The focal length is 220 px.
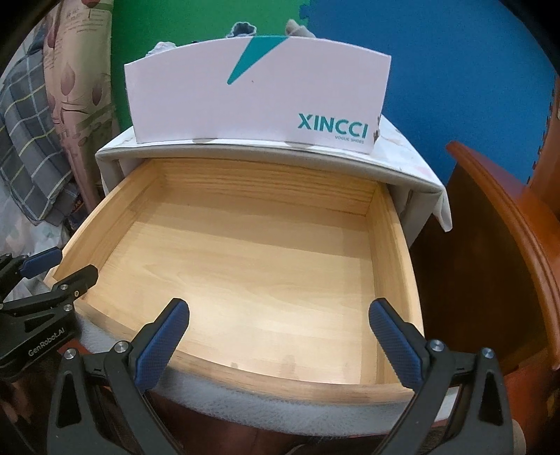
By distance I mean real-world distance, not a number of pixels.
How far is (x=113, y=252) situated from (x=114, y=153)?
14.3cm

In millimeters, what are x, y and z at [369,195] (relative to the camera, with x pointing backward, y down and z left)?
(-298, -62, -132)

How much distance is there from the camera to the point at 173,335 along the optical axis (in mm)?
85

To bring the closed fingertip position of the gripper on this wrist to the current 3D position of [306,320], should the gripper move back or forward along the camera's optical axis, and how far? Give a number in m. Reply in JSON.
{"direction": "forward", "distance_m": 0.084}

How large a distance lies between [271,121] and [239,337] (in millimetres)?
211

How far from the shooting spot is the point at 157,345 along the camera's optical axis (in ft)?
0.229

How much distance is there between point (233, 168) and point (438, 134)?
0.554m

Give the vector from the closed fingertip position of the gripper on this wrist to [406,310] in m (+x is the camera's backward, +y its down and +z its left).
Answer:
(-0.024, 0.025, -0.106)

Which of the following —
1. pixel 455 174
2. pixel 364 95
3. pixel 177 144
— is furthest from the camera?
pixel 455 174

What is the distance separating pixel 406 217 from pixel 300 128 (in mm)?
160

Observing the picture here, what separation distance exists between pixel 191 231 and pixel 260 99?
198 millimetres

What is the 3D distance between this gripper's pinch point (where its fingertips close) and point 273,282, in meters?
0.114

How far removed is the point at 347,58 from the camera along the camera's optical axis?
0.127 meters

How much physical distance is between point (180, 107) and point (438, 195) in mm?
284

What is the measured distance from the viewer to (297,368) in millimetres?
178

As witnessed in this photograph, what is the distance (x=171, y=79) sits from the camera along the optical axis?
0.153m

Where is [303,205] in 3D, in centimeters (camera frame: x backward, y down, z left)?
(-33.3, -5.1, -3.6)

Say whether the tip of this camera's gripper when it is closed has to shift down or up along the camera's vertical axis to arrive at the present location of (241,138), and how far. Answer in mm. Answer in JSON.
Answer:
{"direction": "up", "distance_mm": 136}

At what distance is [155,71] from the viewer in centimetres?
14.4

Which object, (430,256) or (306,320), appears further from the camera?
(430,256)

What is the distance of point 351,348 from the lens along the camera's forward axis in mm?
192

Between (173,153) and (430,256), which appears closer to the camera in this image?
(173,153)

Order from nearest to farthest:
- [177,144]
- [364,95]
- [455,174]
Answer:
[364,95] → [177,144] → [455,174]

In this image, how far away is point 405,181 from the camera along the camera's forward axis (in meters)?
0.181

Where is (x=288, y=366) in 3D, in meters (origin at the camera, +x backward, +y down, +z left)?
(-0.178, 0.122, -0.008)

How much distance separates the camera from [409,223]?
22.6cm

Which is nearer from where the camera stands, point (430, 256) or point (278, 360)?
point (278, 360)
